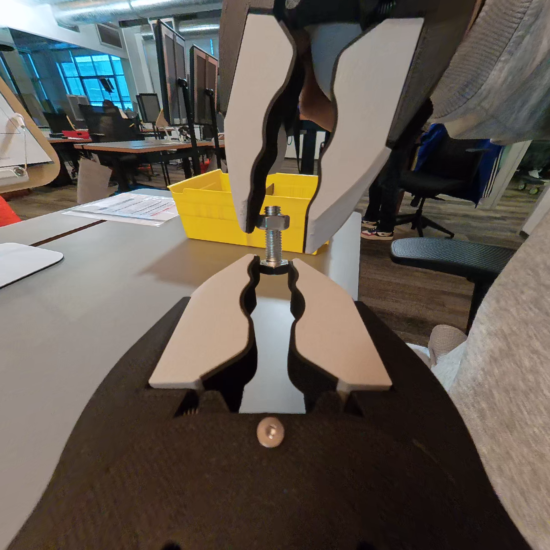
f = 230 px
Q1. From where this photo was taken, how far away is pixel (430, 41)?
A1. 80mm

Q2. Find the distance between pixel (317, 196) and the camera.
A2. 103mm

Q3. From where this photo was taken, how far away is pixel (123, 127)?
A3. 3072mm

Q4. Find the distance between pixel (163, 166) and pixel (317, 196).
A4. 4179mm

